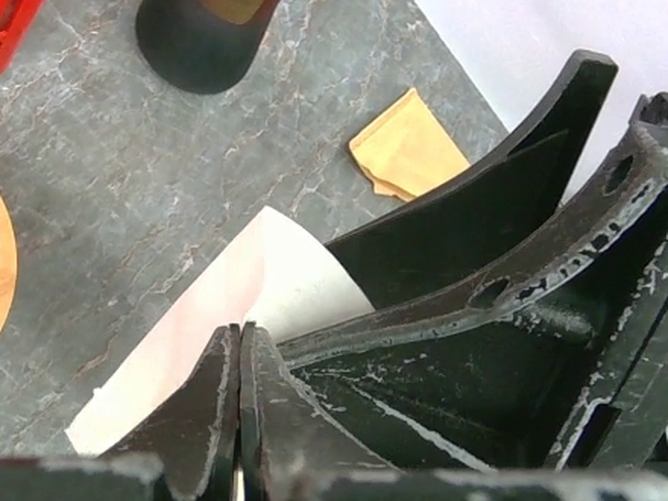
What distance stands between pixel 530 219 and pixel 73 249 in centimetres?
28.0

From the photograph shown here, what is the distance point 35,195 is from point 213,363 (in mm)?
318

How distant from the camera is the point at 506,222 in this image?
21.2 centimetres

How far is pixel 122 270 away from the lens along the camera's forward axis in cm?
39.9

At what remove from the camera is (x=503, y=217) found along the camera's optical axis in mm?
212

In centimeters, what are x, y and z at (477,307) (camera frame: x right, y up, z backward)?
(2.9, -1.2, -13.9)

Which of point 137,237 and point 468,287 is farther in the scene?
point 137,237

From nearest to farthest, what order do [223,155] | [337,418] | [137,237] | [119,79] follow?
[337,418], [137,237], [119,79], [223,155]

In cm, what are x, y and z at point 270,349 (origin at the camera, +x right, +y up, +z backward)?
(-1.2, -1.9, -12.5)

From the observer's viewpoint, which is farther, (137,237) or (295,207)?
(295,207)

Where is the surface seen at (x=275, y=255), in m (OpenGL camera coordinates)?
(-0.013, -0.001, -0.147)

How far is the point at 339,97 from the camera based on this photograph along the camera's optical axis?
0.55m

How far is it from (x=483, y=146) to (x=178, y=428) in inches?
23.00

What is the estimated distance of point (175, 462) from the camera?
7.4 centimetres

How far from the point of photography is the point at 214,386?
102 mm

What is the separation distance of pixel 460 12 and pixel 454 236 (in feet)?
1.65

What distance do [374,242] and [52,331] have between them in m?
0.23

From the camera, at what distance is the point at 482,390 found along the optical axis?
152 mm

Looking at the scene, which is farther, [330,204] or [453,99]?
[453,99]

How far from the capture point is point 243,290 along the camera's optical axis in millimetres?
147

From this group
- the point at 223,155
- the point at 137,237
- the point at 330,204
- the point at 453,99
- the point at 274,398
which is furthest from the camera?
the point at 453,99

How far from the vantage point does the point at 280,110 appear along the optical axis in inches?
20.13

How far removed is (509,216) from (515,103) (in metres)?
0.49
